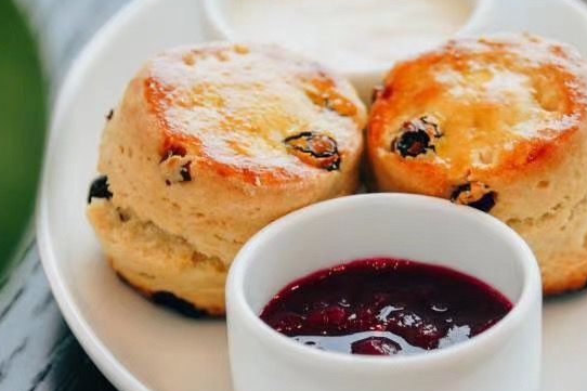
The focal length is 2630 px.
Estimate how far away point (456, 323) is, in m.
0.512
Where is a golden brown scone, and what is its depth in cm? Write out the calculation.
Location: (216, 161)
Edges: (106, 251), (328, 74)
Size in pixels = √((328 − 106)² + (251 − 74)²) = 284 px
Physical size ≈ 5.8 cm
Distance = focal length × physical size ÷ size in pixels = 2630 × 5.8 ÷ 284 = 53.7 cm
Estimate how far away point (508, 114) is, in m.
0.542
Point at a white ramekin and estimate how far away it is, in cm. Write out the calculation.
Location: (382, 385)
Edges: (230, 340), (538, 331)
Size in pixels = √((538 − 230)² + (340 − 331)²) = 308 px
Physical size ≈ 5.9 cm
Distance = focal length × physical size ÷ size in pixels = 2630 × 5.9 ÷ 308 = 50.4 cm
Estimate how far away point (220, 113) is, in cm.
54.3
